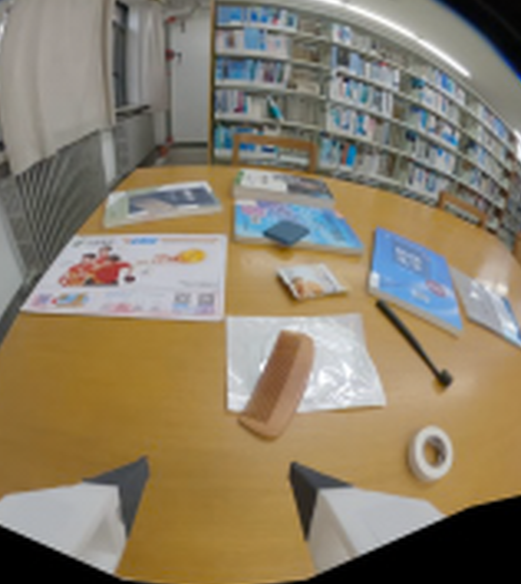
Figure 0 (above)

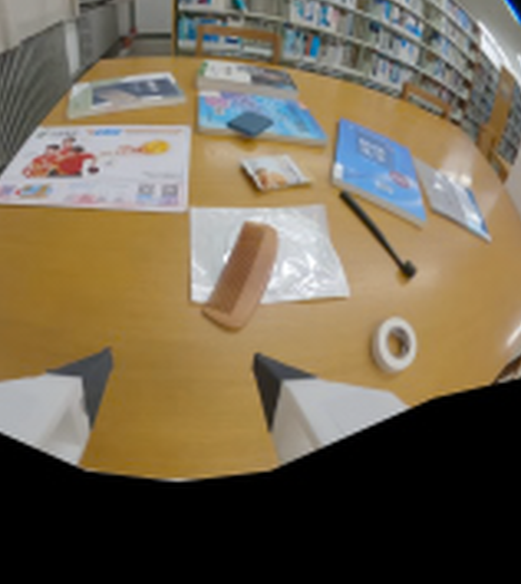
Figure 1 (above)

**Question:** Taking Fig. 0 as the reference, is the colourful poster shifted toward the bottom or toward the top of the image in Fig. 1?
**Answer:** toward the top

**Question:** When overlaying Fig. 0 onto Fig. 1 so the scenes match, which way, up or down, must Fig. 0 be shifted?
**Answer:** up

